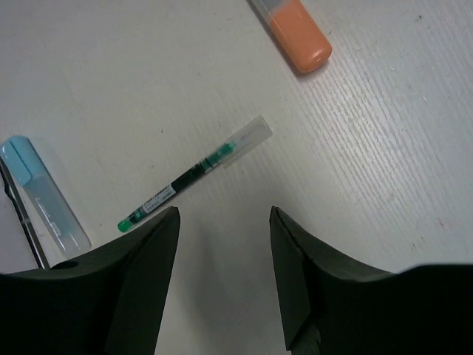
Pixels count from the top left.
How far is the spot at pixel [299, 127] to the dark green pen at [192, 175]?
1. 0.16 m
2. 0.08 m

2

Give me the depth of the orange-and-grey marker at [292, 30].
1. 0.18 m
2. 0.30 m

1

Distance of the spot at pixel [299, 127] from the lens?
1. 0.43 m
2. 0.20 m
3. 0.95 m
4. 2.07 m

2

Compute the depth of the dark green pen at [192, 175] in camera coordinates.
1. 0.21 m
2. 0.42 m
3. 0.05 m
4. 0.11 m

1

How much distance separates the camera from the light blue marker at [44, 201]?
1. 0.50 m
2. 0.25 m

2

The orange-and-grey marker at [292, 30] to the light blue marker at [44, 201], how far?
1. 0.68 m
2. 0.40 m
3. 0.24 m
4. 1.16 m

3

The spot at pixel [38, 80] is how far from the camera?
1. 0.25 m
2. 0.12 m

1

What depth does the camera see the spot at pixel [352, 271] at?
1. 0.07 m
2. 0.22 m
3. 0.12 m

1

